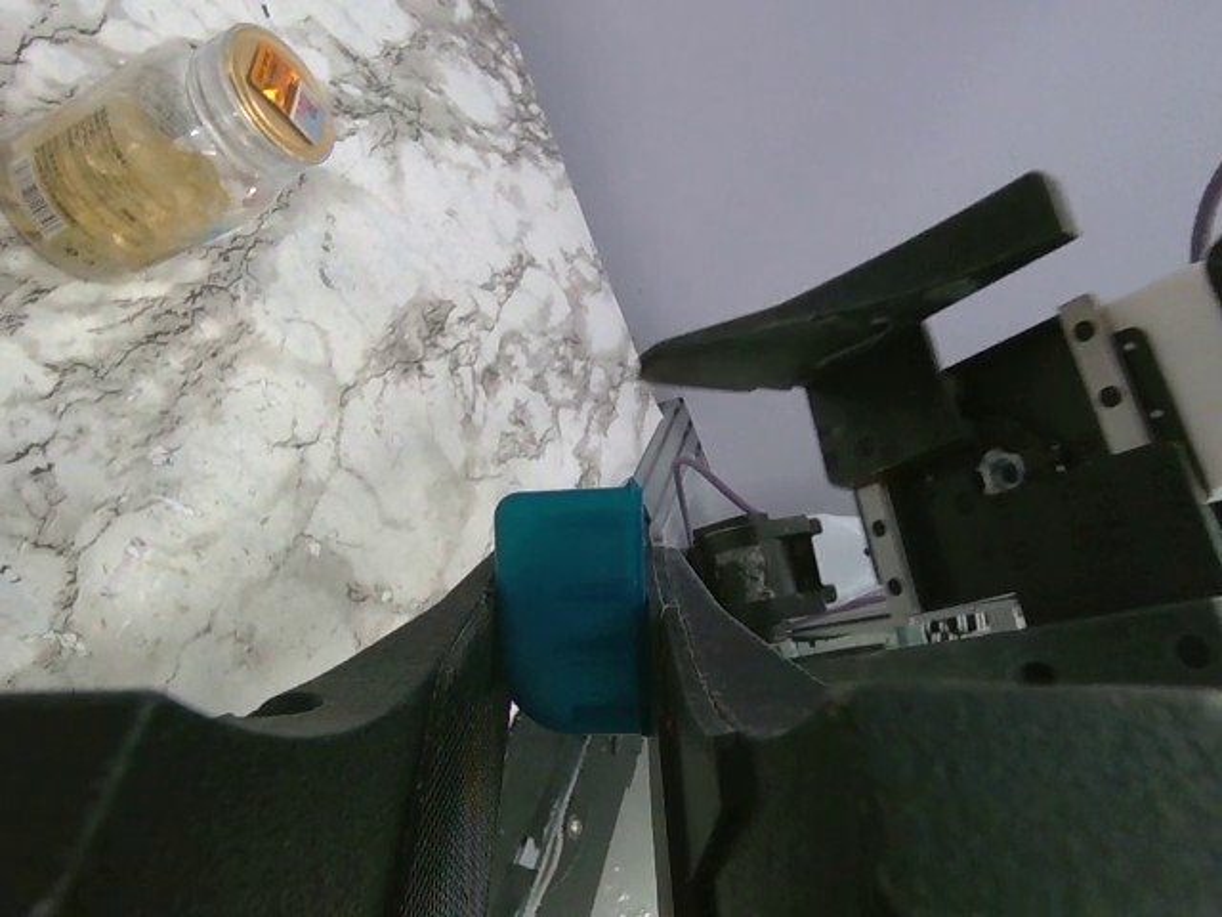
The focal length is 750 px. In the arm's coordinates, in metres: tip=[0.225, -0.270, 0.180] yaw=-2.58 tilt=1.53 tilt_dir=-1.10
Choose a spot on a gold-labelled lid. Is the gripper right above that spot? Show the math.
Gold-labelled lid: at (281, 100)
Spot straight below the gripper: (65, 686)
Offset right in the image ≈ -0.056 m, after correcting for the viewing angle (in raw pixels, the point is right of the landing spot)
Offset up in the image ≈ 0.137 m
Image right, in the arm's axes = (cos(yaw), sin(yaw)) = (cos(-2.58), sin(-2.58)) = (-0.846, -0.533)
Image up, in the arm's axes = (-sin(yaw), cos(yaw)) = (0.533, -0.846)
Move = offset right * image right + offset up * image up = -0.056 * (-0.846, -0.533) + 0.137 * (0.533, -0.846) = (0.120, -0.086) m
Goal = tip + move = (0.225, -0.270) + (0.120, -0.086) = (0.345, -0.356) m
Length of the move = sqrt(0.120^2 + (-0.086)^2) = 0.148 m
Lined up (within 0.02 m)? 0.148 >= 0.02, so no
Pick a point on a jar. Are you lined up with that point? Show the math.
Jar: at (184, 144)
Spot straight below the gripper: (65, 686)
Offset right in the image ≈ -0.063 m, after correcting for the viewing angle (in raw pixels, the point is right of the landing spot)
Offset up in the image ≈ 0.123 m
Image right, in the arm's axes = (cos(yaw), sin(yaw)) = (cos(-2.58), sin(-2.58)) = (-0.846, -0.533)
Image up, in the arm's axes = (-sin(yaw), cos(yaw)) = (0.533, -0.846)
Move = offset right * image right + offset up * image up = -0.063 * (-0.846, -0.533) + 0.123 * (0.533, -0.846) = (0.119, -0.070) m
Goal = tip + move = (0.225, -0.270) + (0.119, -0.070) = (0.344, -0.340) m
Length of the move = sqrt(0.119^2 + (-0.070)^2) = 0.138 m
Lined up (within 0.02 m)? 0.138 >= 0.02, so no
